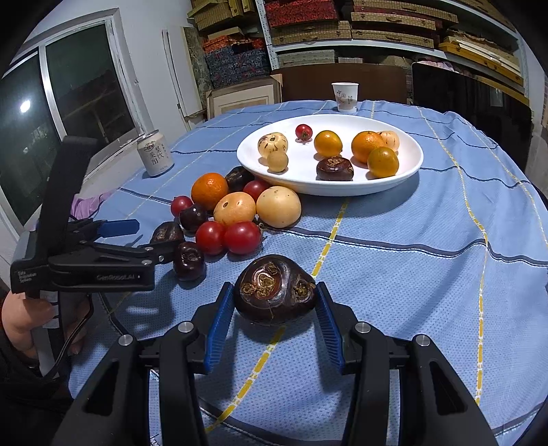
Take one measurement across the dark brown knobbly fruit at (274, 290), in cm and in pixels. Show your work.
Actual size ≈ 3.9 cm
Endpoints: (269, 254), (279, 323)
Size in pixels = sqrt((279 - 269)^2 + (323 - 254)^2) = 70 px
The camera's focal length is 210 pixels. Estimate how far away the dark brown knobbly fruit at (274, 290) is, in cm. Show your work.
Distance = focal length * actual size / size in pixels = 210 * 3.9 / 70 = 11.7 cm
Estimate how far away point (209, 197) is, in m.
0.223
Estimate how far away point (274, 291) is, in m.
0.108
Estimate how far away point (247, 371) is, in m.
0.111
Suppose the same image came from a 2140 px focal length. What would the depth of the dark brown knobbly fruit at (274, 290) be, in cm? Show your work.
Distance = focal length * actual size / size in pixels = 2140 * 3.9 / 70 = 119.2 cm
